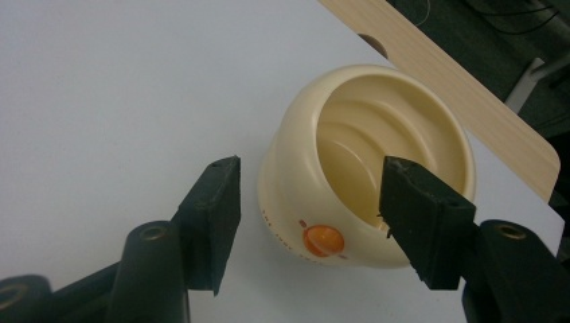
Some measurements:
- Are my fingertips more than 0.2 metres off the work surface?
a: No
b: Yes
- a
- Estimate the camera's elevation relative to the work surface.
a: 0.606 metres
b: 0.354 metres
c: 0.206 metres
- c
